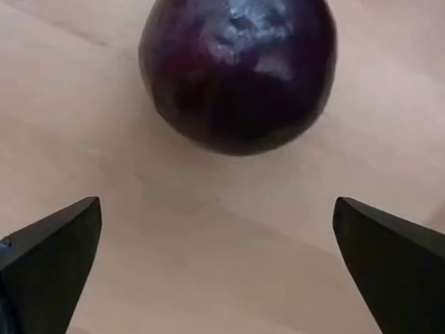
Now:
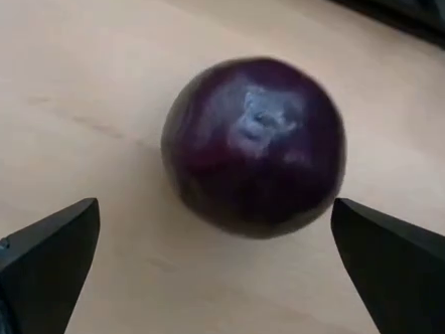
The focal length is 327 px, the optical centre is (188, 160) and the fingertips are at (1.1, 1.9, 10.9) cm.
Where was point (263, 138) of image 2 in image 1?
[236, 43]
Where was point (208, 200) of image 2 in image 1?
[179, 113]
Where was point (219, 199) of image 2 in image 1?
[190, 110]
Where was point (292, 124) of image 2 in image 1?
[272, 28]
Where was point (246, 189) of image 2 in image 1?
[218, 101]
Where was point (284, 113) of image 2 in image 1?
[265, 15]
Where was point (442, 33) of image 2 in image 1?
out of view
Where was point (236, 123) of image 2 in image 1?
[208, 25]
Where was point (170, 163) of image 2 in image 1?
[146, 73]
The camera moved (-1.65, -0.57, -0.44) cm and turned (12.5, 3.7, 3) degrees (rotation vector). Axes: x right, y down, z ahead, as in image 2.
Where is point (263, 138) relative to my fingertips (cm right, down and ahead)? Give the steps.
In image 1: (236, 43)
Lens distortion: small
Without the rotation = (236, 43) rotated by (-12.5, -3.7, -3) degrees = (209, 118)
Parallax in x = 209 - 263 = -54 px
Pixels from centre = 209 - 188 = 21 px
Depth = (focal length × move right - pixels from centre × move ahead) / parallax = (327 × (-1.65) - 21 × (-0.44)) / (-54) = (-539.55 - (-9.24)) / (-54) = -530.31 / (-54) = 9.8 cm
Right of the camera = (x - centre x) × depth / focal length = (263 - 188) × 9.8 / 327 = 2.2 cm
Down from the camera = (y - centre y) × depth / focal length = (138 - 160) × 9.8 / 327 = -0.7 cm
Offset = (right, down, depth) - fingertips = (2.2, -0.7, 9.8) - (1.1, 1.9, 10.9) = (1.1, -2.6, -1.1) cm
Between the fingers? no
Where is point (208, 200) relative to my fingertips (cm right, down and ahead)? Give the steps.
In image 1: (179, 113)
Lens distortion: small
Without the rotation = (179, 113) rotated by (-12.5, -3.7, -3) degrees = (157, 186)
Parallax in x = 157 - 208 = -51 px
Pixels from centre = 157 - 188 = -31 px
Depth = (focal length × move right - pixels from centre × move ahead) / parallax = (327 × (-1.65) - (-31) × (-0.44)) / (-51) = (-539.55 - 13.64) / (-51) = -553.19 / (-51) = 10.8 cm
Right of the camera = (x - centre x) × depth / focal length = (208 - 188) × 10.8 / 327 = 0.7 cm
Down from the camera = (y - centre y) × depth / focal length = (200 - 160) × 10.8 / 327 = 1.3 cm
Offset = (right, down, depth) - fingertips = (0.7, 1.3, 10.8) - (1.1, 1.9, 10.9) = (-0.4, -0.6, -0.1) cm
Between the fingers? yes
